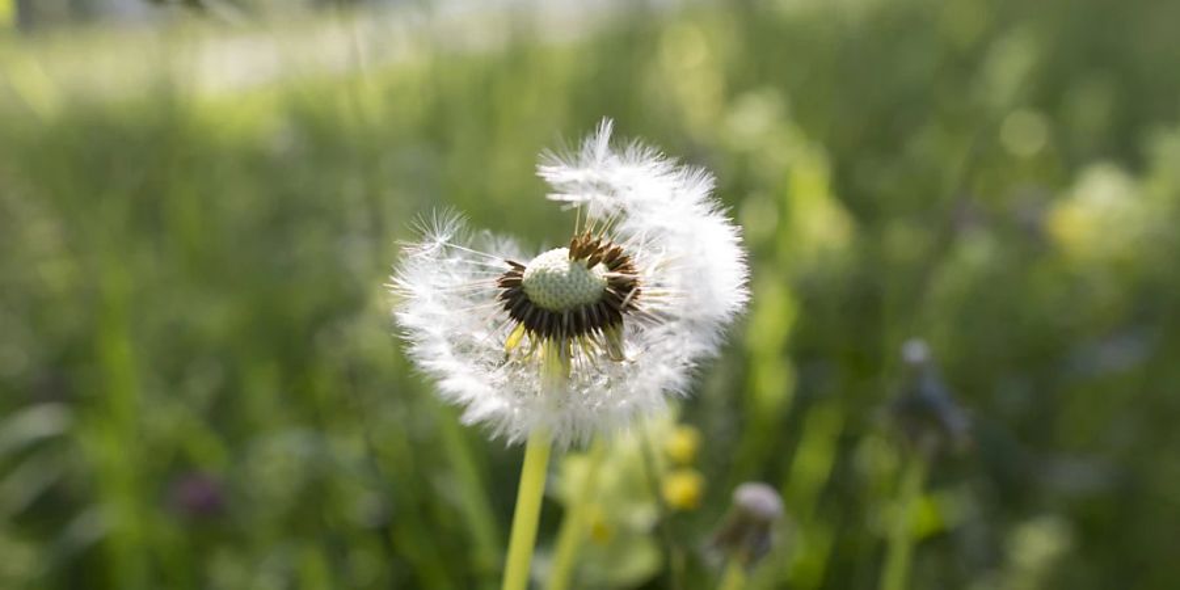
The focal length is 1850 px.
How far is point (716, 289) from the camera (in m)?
0.231
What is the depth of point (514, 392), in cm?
23.2
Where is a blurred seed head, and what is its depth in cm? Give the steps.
Location: (927, 404)
Endpoints: (906, 341), (943, 450)
Apparent span = √((943 - 906)² + (450 - 341)²) = 115 px
Actual span ≈ 2.1 cm
Depth = focal length × actual span / apparent span = 1850 × 2.1 / 115 = 33.8 cm
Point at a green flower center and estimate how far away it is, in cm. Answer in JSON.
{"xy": [563, 281], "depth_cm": 22.4}
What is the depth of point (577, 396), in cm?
22.9
